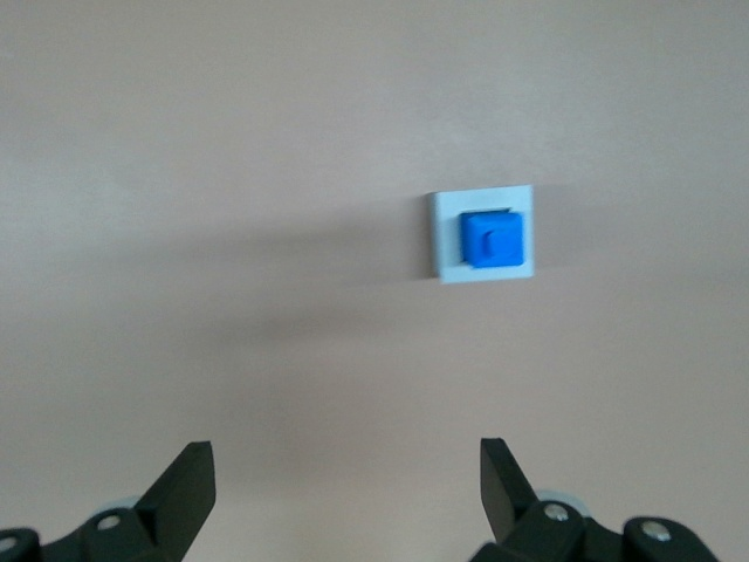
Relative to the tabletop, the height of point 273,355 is 0.0 centimeters.
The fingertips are 38.3 centimeters off the tabletop.
